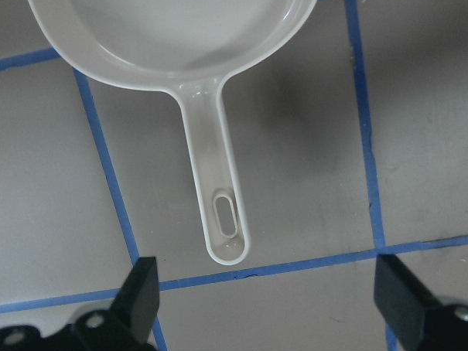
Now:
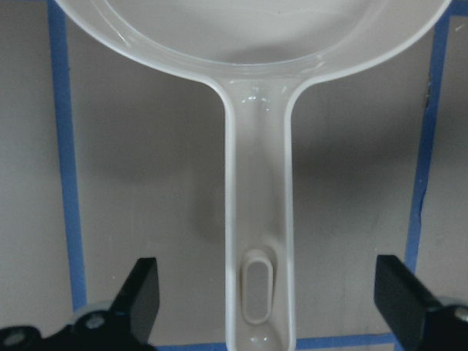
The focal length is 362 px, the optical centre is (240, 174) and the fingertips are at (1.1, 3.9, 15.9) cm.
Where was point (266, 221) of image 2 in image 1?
[222, 172]
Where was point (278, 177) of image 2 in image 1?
[221, 144]
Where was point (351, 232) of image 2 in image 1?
[317, 174]
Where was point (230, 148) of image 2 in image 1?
[187, 132]
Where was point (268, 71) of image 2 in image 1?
[213, 70]
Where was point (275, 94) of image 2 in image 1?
[211, 87]
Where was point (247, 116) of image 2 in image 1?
[197, 106]
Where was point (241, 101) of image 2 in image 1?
[191, 97]
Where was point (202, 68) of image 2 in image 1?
[164, 80]
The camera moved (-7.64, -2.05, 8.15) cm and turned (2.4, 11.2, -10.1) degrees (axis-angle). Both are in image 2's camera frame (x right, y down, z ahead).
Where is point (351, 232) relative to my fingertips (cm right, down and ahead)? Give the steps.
Match in image 1: (317, 174)
Lens distortion: small
With the camera's turn undone = (317, 174) rotated by (-2.4, -11.2, 10.1) degrees = (243, 196)
Shift in x = 243 − 351 = -108 px
Pixels from centre = 243 − 240 = 3 px
Depth = (focal length × move right − pixels from centre × move ahead) / shift = (362 × (-7.64) − 3 × 8.15) / (-108) = (-2765.68 − 24.45) / (-108) = -2790.13 / (-108) = 25.8 cm
Right of the camera = (x − centre x) × depth / focal length = (351 − 240) × 25.8 / 362 = 7.9 cm
Down from the camera = (y − centre y) × depth / focal length = (232 − 174) × 25.8 / 362 = 4.1 cm
From the fingertips = (right, down, depth) − fingertips = (7.9, 4.1, 25.8) − (1.1, 3.9, 15.9) = (6.8, 0.2, 9.9) cm
Between the fingers? no
